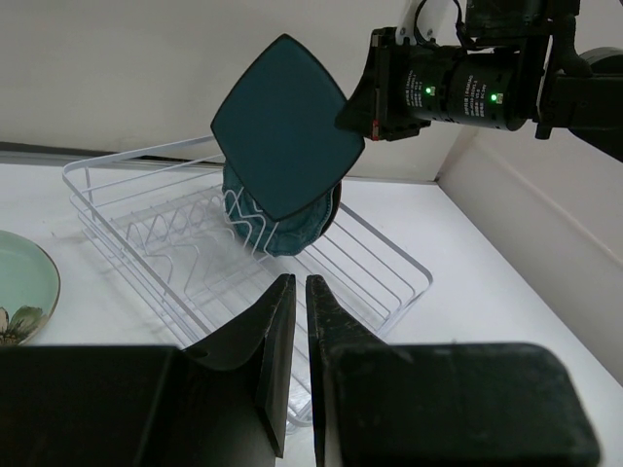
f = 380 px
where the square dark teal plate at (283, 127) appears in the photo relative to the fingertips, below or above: Above.
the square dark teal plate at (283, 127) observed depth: 461 millimeters.
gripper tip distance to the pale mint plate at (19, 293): 418 millimeters.
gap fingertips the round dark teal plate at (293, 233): 394 millimeters.
